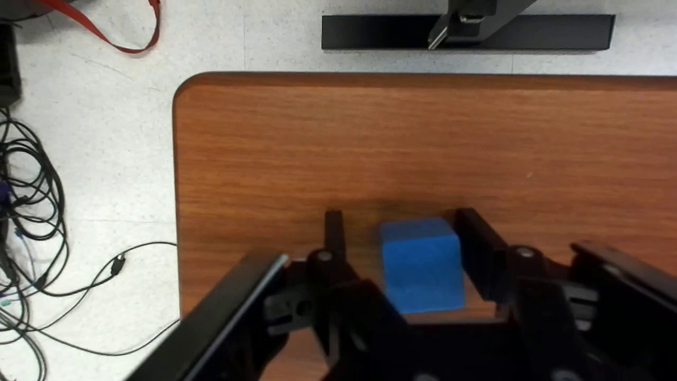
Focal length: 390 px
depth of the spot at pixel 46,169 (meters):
0.990
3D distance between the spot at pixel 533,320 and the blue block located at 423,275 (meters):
0.068
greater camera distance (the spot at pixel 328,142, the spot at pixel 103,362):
spot at pixel 103,362
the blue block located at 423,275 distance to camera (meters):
0.155
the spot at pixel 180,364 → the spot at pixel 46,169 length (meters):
1.159
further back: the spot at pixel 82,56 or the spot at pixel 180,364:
spot at pixel 82,56
